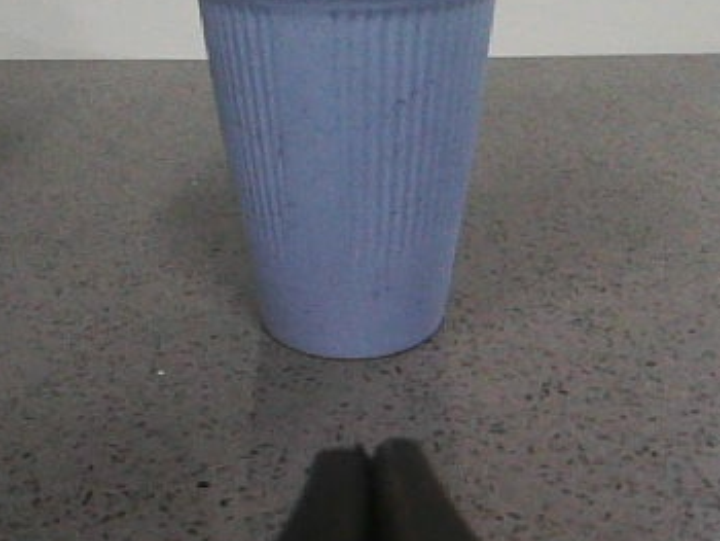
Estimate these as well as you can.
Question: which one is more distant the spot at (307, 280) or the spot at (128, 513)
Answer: The spot at (307, 280)

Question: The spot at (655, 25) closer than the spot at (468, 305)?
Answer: No

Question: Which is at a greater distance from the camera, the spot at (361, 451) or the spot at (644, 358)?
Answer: The spot at (644, 358)

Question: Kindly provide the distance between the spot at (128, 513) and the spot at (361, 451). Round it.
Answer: 5 inches

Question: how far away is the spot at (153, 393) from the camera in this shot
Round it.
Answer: 11 inches

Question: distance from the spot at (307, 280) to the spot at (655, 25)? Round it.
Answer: 14 inches

